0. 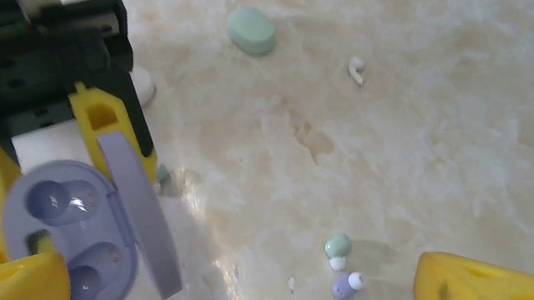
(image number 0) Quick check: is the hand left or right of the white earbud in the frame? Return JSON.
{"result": "left"}
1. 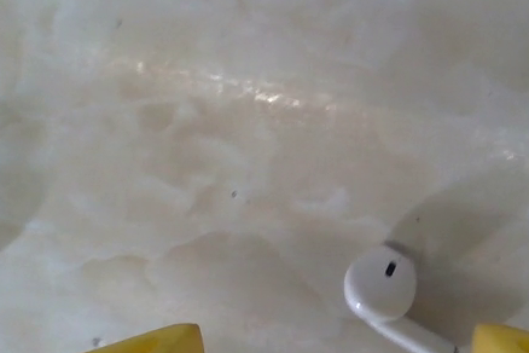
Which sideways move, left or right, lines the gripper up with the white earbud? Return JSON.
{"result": "right"}
